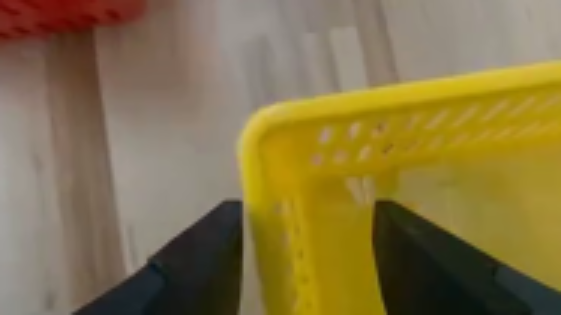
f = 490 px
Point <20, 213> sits 169 mm from the camera.
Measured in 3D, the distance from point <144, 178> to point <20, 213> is 45 mm.
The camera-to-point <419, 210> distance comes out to 166 mm.
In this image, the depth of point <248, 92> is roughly 175 mm.
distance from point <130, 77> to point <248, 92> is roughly 43 mm
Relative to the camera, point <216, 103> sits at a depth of 174 mm.
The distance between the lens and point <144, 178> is 171 mm.
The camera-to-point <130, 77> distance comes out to 173 mm.
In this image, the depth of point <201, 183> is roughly 172 mm.
